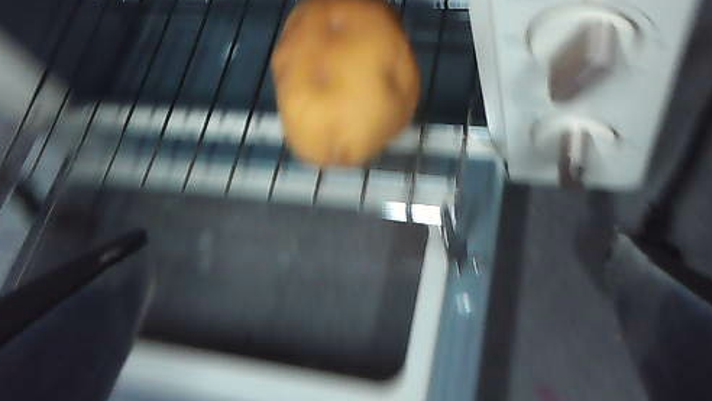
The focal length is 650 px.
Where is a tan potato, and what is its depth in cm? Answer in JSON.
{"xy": [343, 61], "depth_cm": 26.5}
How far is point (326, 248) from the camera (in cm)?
37.8
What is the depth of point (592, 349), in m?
0.322
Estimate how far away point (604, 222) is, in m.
0.351
